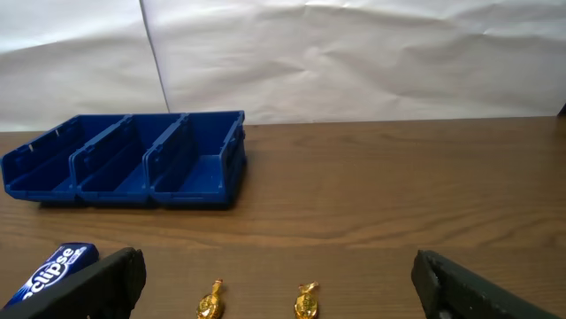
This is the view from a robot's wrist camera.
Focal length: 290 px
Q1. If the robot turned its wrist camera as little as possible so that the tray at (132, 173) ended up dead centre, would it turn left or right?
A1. left

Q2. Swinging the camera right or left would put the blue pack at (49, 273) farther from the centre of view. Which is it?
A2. right

